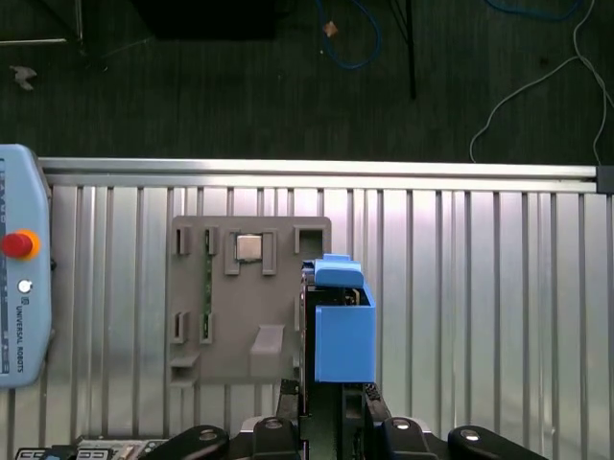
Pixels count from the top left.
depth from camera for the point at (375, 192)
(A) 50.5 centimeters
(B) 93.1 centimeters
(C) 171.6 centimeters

A

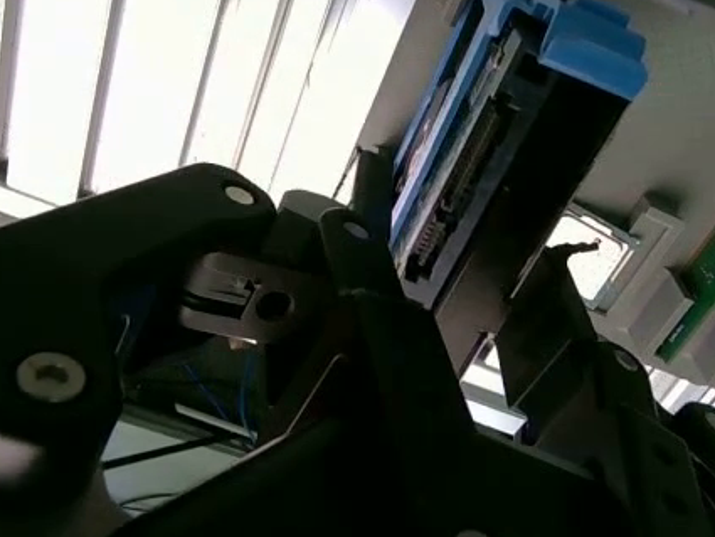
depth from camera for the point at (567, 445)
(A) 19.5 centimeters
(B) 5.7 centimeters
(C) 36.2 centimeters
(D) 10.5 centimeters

D

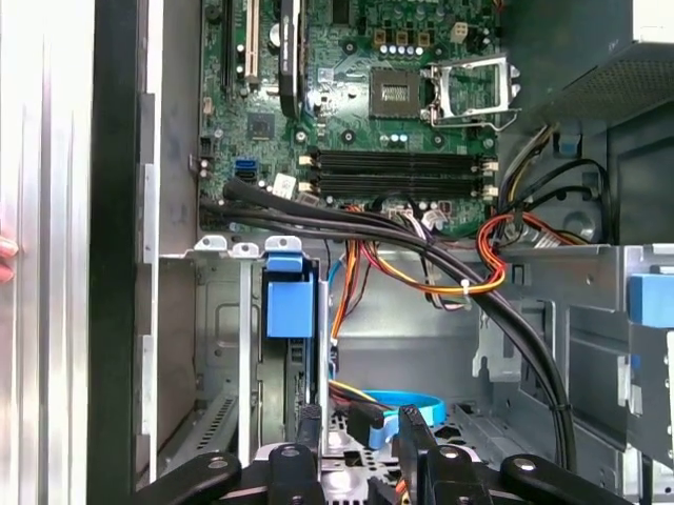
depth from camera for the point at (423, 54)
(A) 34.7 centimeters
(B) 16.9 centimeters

A

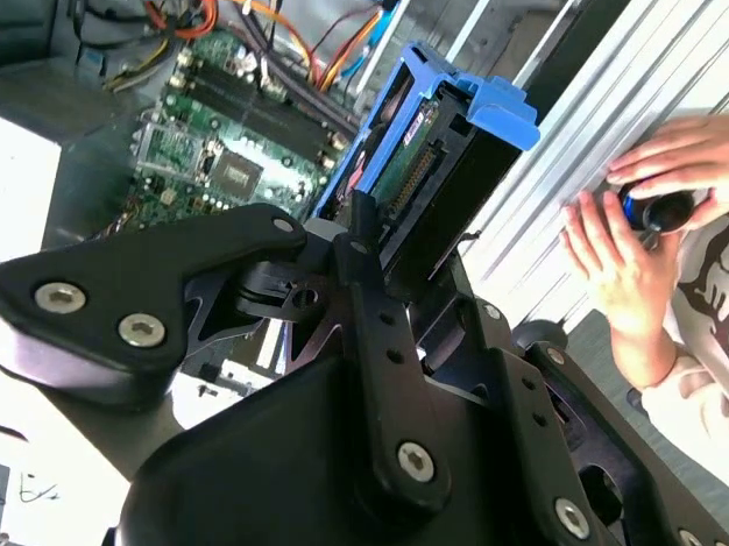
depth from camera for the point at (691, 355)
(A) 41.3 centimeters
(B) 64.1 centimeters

B

